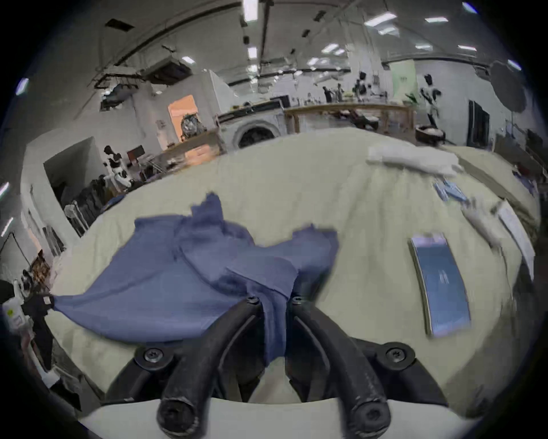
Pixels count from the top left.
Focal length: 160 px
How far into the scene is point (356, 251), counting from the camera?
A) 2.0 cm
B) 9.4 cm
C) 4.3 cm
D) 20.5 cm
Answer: D)
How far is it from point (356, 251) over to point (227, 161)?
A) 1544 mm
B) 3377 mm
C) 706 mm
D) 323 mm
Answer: C)
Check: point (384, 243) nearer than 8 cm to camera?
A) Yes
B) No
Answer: B)
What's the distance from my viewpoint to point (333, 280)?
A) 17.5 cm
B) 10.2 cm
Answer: A)
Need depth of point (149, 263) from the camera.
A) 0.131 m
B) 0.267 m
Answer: B)
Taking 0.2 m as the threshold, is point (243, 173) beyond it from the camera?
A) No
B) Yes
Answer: B)
